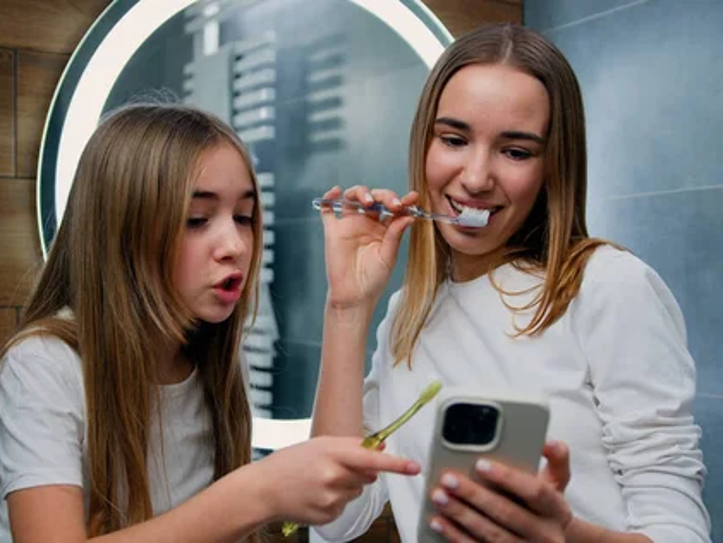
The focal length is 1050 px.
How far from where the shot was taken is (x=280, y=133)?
150cm

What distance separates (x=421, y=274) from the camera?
1012mm

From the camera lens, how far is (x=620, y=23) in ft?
5.12

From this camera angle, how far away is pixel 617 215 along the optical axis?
1562 mm

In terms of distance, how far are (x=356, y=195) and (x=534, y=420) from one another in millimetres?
452

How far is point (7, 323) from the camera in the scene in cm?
128

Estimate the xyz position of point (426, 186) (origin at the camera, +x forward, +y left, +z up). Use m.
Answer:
(0.95, -0.06, 0.08)

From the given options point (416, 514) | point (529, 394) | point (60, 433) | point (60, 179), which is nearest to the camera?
point (529, 394)

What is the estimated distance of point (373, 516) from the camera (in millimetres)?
1025

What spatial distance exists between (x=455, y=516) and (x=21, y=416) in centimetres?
37

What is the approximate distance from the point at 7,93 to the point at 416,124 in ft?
1.94

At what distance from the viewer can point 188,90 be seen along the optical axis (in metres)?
1.41

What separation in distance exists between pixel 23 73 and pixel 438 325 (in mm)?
653

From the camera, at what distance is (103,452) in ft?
2.72

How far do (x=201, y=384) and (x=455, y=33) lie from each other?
36.5 inches

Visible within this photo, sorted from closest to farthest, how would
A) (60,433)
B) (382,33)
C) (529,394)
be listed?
1. (529,394)
2. (60,433)
3. (382,33)

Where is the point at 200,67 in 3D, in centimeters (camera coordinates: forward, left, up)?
(142, 22, 28)

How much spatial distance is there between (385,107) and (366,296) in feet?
2.28

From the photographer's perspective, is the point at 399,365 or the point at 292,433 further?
the point at 292,433

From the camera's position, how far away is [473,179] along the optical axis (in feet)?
2.92

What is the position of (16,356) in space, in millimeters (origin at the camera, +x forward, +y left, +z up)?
(824, 274, -68)

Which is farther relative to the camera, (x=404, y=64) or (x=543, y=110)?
(x=404, y=64)

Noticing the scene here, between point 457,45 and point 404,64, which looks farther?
point 404,64
